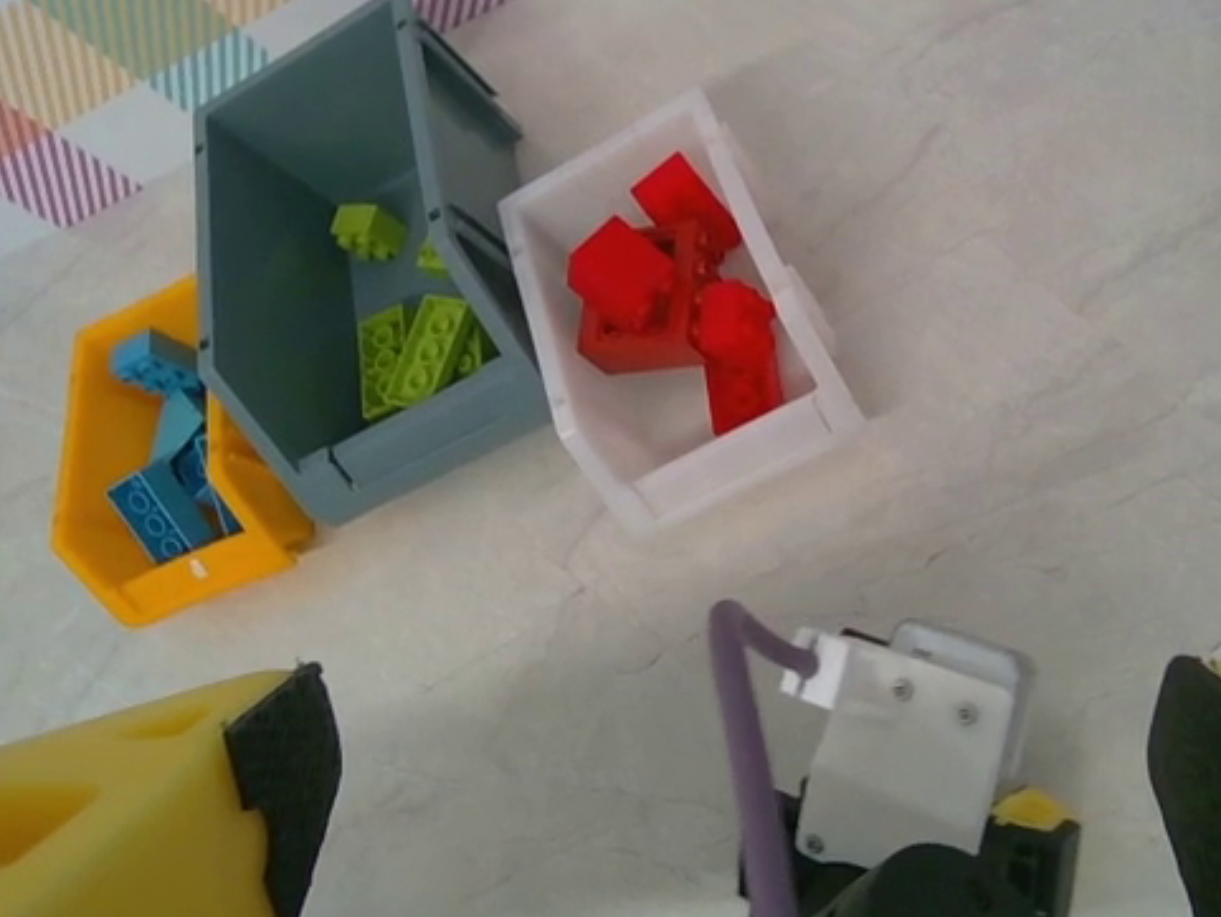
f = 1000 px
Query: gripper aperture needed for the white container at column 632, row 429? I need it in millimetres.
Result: 120 millimetres.
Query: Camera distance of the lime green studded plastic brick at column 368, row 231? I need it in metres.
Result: 0.608 metres.
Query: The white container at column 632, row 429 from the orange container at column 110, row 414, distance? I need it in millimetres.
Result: 332 millimetres.
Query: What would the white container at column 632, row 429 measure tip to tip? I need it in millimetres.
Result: 183 millimetres.
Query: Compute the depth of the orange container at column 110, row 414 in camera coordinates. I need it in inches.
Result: 23.2 inches.
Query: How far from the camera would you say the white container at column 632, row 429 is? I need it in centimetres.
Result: 50.3 centimetres.
